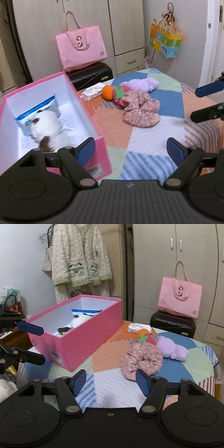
[request] How far off is the purple plush located at (143, 83) from the tissue pack located at (92, 91)? No need to be exact.
[reply] ~163 millimetres
[request] What's the depth to the blue-white packet located at (37, 110)? No need to be exact.
[reply] It's about 331 millimetres away.
[request] Tell me if the orange carrot toy located at (110, 92) is nearer to the camera than 300 millimetres. Return a boolean.
[reply] false
[request] Say the depth of the tissue pack located at (92, 91). No need to be exact.
[reply] 465 millimetres, roughly.
[request] How far away does the colourful bag located at (165, 37) sit from the point where this was shot? No need to be exact.
[reply] Depth: 898 millimetres.
[request] what depth is the pink floral cloth located at (142, 110) at
No need to be exact.
[reply] Maybe 363 millimetres.
[request] What's the spatial distance between the pink floral cloth located at (142, 110) and the blue-white packet located at (37, 110)? No need to be exact.
[reply] Roughly 262 millimetres.
